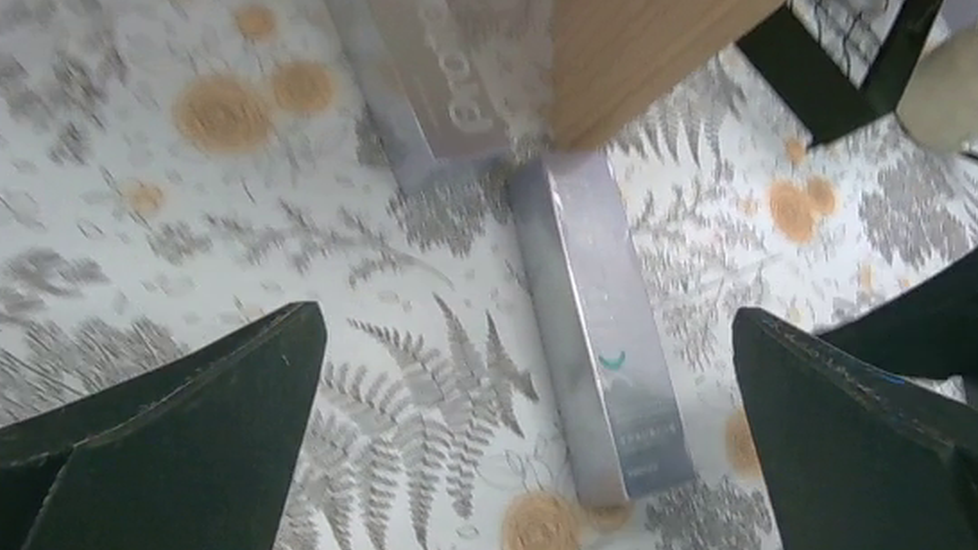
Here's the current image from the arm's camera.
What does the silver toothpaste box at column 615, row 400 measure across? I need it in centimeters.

5.5 cm

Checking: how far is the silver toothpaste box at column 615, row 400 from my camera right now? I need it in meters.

0.318 m

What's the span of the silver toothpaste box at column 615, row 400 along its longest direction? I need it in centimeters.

16.4 cm

